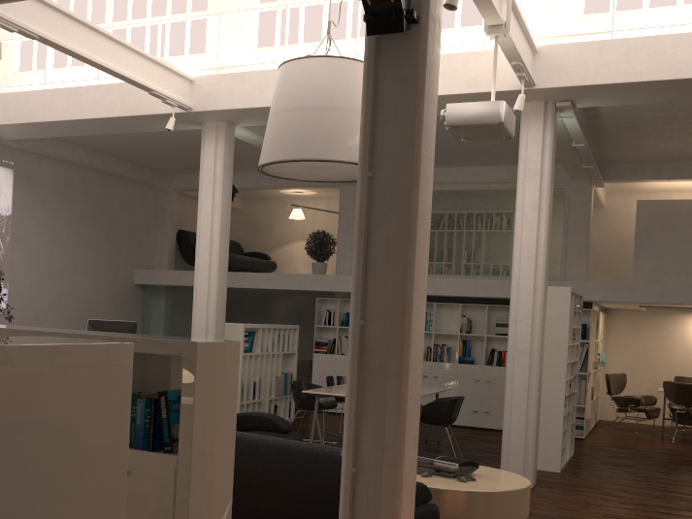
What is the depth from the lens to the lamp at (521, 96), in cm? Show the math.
Edge pixels: (525, 82), (516, 111)
Real size across the line of sight: about 35.8 cm
Size in the image = sqrt((525 - 516)^2 + (111 - 82)^2) = 30 px
Focal length: about 860 px
Depth = focal length * real size / size in the image = 860 * 35.8 / 30 = 1026.3 cm
